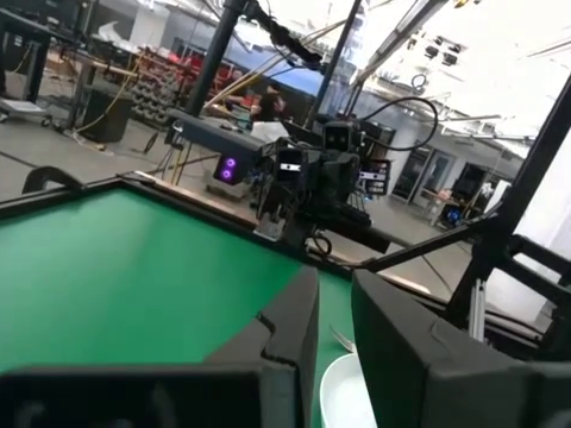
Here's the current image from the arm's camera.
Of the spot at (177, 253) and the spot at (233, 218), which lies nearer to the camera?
The spot at (177, 253)
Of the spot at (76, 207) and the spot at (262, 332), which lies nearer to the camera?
The spot at (262, 332)
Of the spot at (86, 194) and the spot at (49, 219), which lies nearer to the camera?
The spot at (49, 219)
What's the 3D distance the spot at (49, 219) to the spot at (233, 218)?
Around 13.4 inches
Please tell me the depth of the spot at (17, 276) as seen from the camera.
Around 15.8 inches
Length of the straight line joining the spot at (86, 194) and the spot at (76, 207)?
Around 2.4 inches
